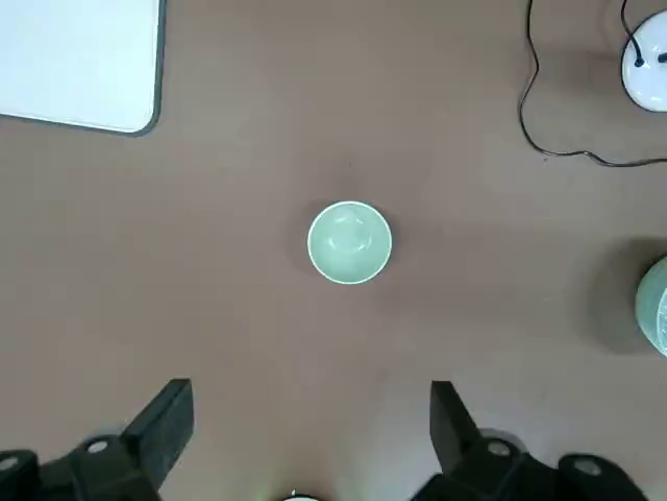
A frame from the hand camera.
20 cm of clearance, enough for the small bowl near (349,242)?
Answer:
Yes.
